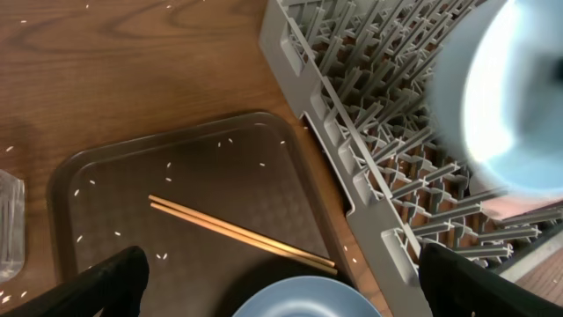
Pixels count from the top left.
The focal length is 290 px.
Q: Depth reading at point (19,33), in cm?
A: approximately 38.9 cm
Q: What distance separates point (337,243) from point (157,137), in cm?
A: approximately 26.9 cm
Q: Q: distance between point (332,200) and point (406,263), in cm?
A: approximately 12.0 cm
